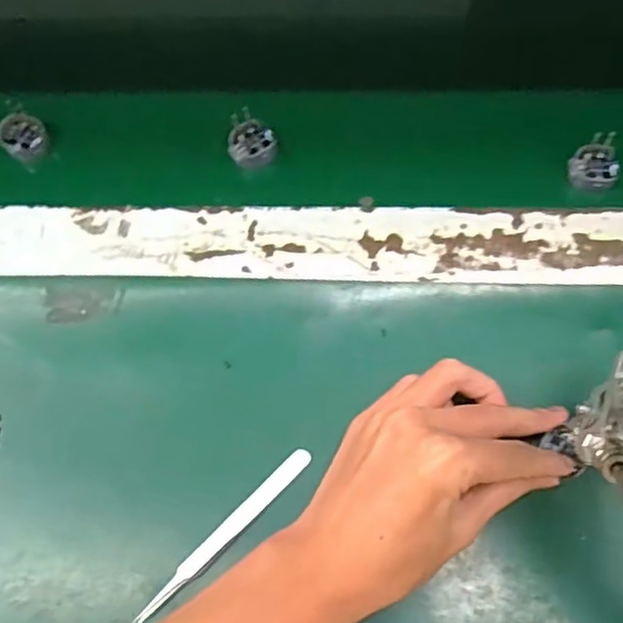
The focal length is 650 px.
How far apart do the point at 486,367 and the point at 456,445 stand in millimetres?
104

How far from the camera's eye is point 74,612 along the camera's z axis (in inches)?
12.55

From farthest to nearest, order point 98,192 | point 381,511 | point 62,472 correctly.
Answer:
point 98,192
point 62,472
point 381,511

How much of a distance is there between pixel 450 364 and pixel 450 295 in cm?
6.2

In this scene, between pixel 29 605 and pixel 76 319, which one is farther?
pixel 76 319

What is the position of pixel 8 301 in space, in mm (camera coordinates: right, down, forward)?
(-169, -4, 380)

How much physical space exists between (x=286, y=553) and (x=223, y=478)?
0.212ft

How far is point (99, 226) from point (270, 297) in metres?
0.115

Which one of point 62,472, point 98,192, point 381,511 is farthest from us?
point 98,192

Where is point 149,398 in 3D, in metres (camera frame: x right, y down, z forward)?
(-0.087, 0.048, 0.355)

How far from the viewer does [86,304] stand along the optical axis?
1.231 ft

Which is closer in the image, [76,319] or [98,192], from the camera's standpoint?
[76,319]

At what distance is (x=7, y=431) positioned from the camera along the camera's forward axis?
359 millimetres

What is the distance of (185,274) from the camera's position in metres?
0.386

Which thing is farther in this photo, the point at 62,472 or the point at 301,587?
the point at 62,472

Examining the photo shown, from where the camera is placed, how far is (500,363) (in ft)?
1.173

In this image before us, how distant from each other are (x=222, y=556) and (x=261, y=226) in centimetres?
18.8

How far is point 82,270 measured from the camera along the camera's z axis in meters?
0.385

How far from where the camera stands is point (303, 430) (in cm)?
34.5

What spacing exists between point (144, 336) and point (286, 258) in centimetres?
9.1

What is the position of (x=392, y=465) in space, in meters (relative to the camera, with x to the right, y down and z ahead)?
(0.035, 0.066, 0.272)

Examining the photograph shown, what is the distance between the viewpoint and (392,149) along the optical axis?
55.5cm

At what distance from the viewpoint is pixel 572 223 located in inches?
14.92
